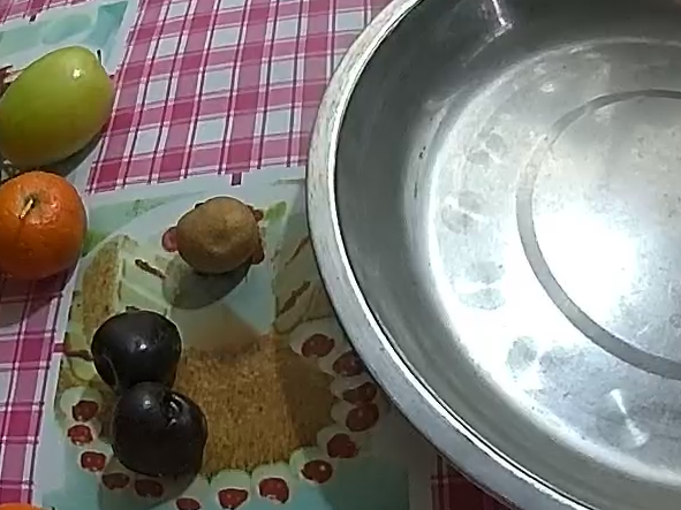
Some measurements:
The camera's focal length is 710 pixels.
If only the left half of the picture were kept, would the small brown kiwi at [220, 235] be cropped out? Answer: no
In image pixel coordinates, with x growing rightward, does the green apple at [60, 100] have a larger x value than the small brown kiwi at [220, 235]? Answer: no
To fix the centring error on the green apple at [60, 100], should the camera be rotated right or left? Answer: left
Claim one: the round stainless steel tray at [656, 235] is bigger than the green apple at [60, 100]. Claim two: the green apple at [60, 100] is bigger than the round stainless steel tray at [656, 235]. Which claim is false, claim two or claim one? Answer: claim two
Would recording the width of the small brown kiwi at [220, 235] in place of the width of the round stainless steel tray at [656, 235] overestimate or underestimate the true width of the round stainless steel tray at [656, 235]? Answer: underestimate
